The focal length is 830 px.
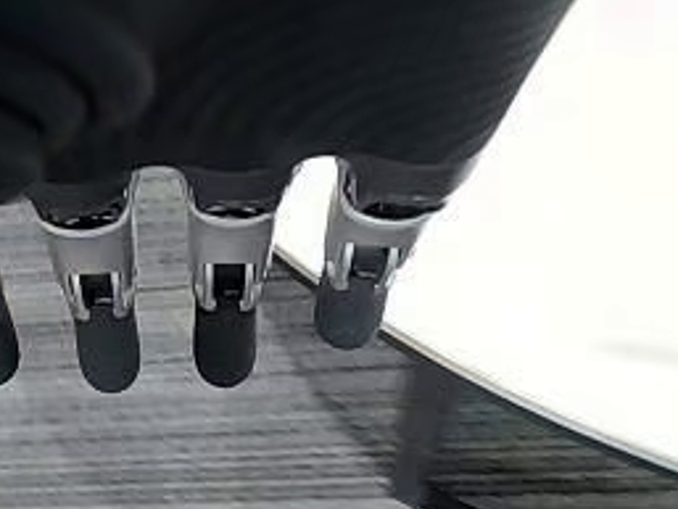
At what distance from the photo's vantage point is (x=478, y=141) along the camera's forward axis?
0.11m

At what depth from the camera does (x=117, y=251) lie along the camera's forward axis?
148 mm

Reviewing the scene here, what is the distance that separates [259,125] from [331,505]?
53.9 cm

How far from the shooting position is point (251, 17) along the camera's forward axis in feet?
0.27

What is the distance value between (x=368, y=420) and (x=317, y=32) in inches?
21.90

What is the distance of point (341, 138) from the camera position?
0.11m

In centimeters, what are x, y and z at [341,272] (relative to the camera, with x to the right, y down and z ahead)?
(0.0, 0.4, 16.6)

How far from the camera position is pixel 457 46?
9.0 cm

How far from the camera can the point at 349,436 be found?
0.62 m

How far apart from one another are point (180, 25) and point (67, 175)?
0.126 feet

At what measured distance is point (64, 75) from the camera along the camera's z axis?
0.07 metres

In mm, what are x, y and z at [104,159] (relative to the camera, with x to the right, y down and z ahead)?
(-30, -12, 106)

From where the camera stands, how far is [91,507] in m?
0.59

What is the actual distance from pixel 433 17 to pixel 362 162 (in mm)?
30

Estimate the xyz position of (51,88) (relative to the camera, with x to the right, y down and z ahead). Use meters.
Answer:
(-0.025, -0.015, 0.073)

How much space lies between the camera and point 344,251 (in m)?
0.16
